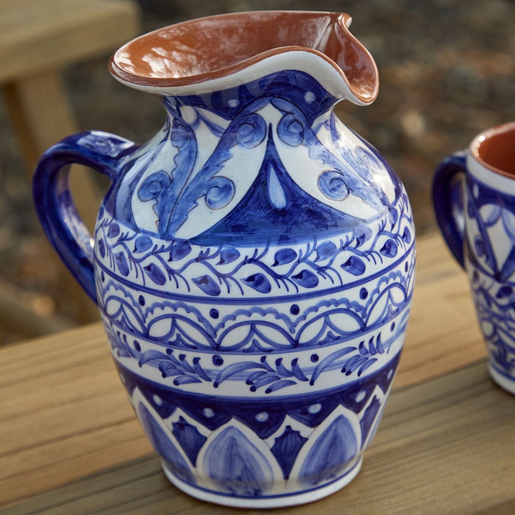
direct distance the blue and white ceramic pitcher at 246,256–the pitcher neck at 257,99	6.9 cm
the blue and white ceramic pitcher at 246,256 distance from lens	53.0 cm
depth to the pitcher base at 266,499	60.0 cm
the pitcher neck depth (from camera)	53.7 cm
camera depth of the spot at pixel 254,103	53.8 cm
